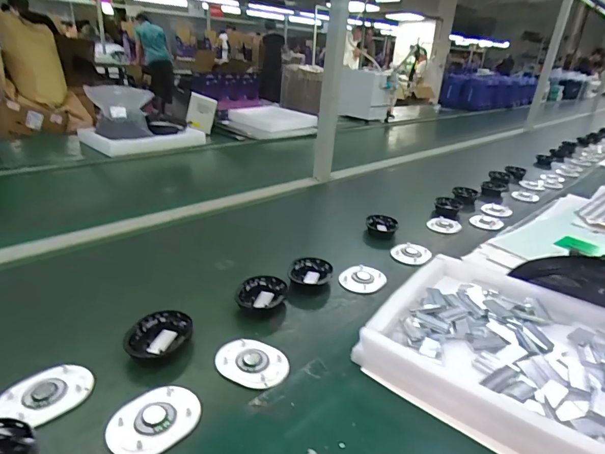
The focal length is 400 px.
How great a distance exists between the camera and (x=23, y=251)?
685 millimetres

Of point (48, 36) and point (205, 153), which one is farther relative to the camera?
point (48, 36)

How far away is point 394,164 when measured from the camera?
1.457 metres

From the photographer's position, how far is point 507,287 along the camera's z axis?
62.0cm

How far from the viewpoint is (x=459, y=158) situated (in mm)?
1697

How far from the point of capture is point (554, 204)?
1.093 m

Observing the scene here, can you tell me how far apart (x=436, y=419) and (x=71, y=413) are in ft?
1.262

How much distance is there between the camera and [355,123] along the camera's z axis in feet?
6.851

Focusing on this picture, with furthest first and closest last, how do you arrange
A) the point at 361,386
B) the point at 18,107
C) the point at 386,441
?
the point at 18,107, the point at 361,386, the point at 386,441

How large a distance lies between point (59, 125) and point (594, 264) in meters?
2.702

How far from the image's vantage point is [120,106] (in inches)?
53.55

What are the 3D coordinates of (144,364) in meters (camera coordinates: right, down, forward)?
(-0.191, 0.166, 0.479)

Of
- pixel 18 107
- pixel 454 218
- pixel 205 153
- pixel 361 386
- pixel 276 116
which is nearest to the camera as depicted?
pixel 361 386

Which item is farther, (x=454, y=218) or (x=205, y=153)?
(x=205, y=153)

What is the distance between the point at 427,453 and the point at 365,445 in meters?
0.060

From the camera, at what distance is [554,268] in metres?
0.624

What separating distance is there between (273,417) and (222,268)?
1.110 feet

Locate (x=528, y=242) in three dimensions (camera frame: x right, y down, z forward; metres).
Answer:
(0.473, 0.031, 0.832)

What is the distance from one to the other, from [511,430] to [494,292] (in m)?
0.264

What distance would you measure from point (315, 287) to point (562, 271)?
38.4cm

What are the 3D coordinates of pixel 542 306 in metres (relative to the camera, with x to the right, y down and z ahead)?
(0.354, 0.118, 0.586)

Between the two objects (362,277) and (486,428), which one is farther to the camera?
(362,277)

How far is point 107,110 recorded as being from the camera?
1.373 meters
